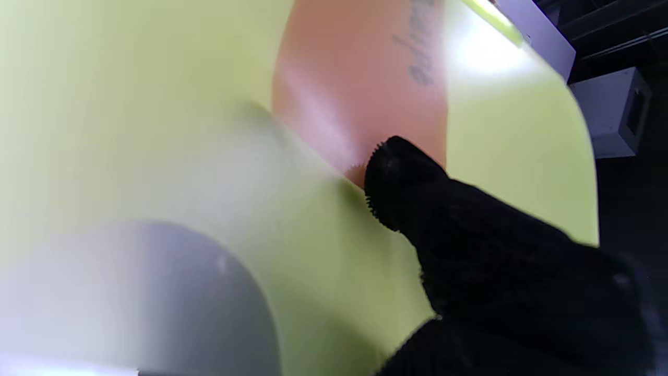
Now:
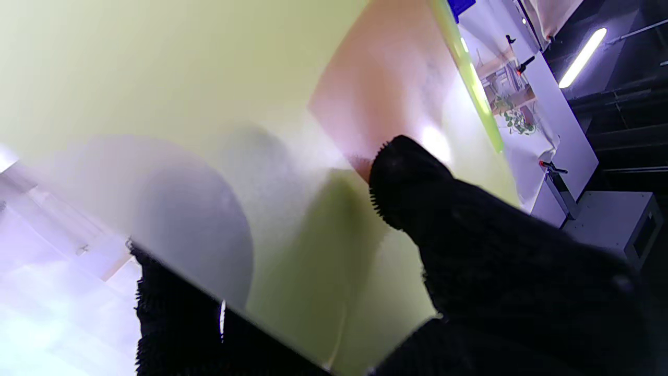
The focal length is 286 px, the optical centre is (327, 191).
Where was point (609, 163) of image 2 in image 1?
[586, 50]
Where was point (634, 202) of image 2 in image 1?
[618, 83]
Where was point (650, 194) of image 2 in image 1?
[633, 69]
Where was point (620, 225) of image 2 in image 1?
[610, 108]
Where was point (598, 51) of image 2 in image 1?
out of view
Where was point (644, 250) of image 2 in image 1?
[638, 126]
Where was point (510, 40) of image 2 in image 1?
out of view
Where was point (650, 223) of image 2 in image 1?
[639, 99]
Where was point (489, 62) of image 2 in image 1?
out of view
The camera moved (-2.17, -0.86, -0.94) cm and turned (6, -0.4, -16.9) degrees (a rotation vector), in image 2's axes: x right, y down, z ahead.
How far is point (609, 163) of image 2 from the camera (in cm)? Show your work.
Match in image 1: (586, 50)
Lens distortion: small
Corrected for the turn = (586, 50) rotated by (-6, 0.4, 16.9) degrees = (606, 162)
Parallax in x = 606 - 609 = -3 px, too small to triangulate
Estimated depth ≈ 241.9 cm
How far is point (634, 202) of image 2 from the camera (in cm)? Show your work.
Match in image 1: (618, 83)
Lens distortion: too large to triangulate
Estimated depth ≈ 201.1 cm
